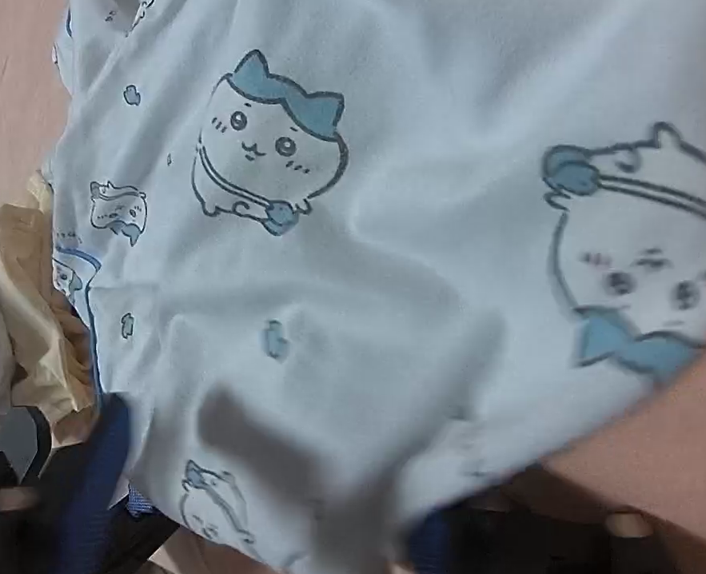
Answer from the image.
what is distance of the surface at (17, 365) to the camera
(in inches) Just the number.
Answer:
10.4
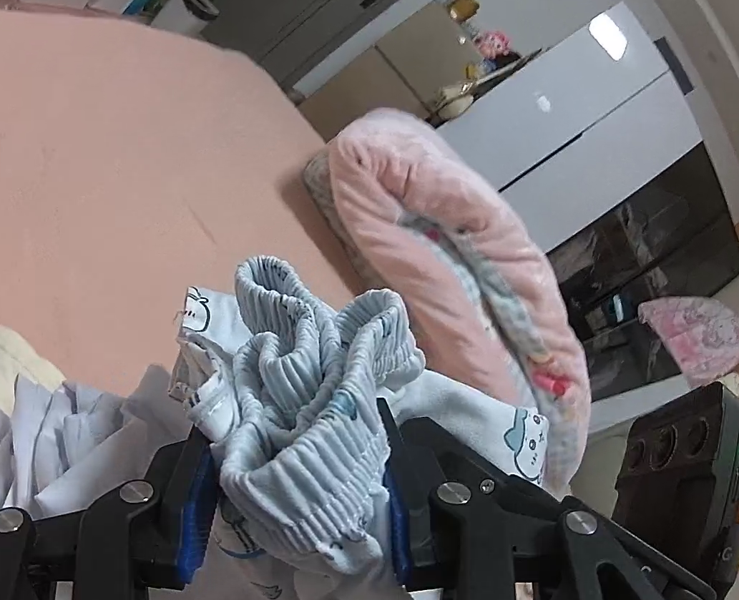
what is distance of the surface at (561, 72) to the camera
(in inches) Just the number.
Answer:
64.2
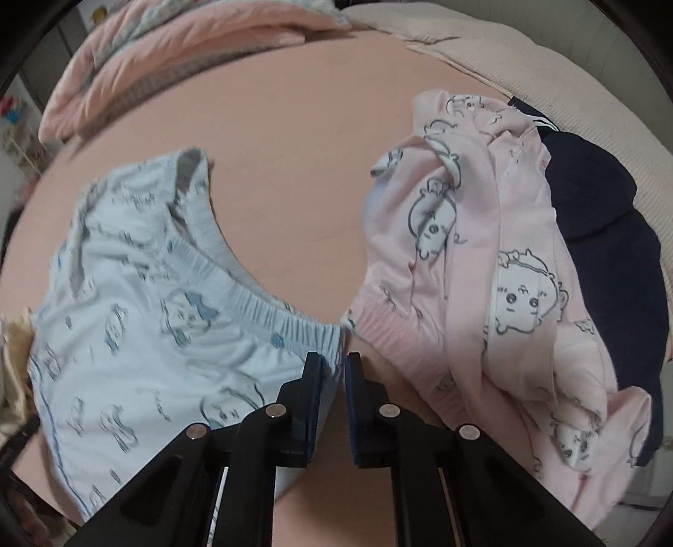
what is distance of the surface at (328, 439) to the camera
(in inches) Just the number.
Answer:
4.5
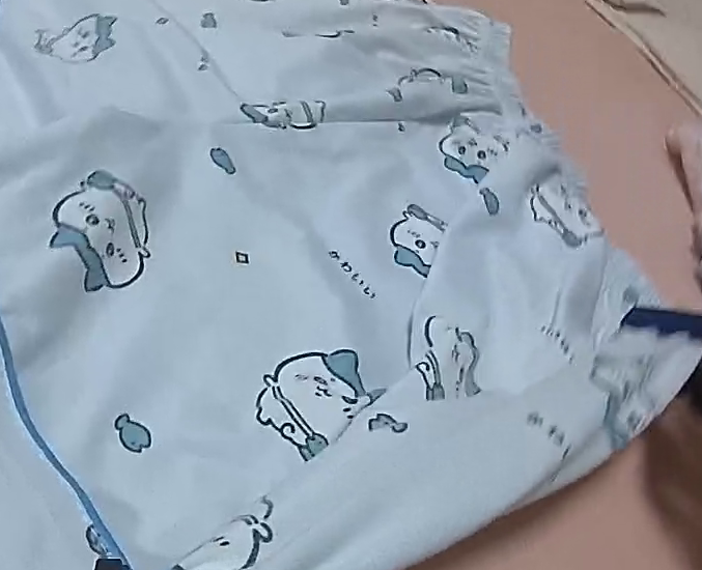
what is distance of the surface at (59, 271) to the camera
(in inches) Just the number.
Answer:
6.1
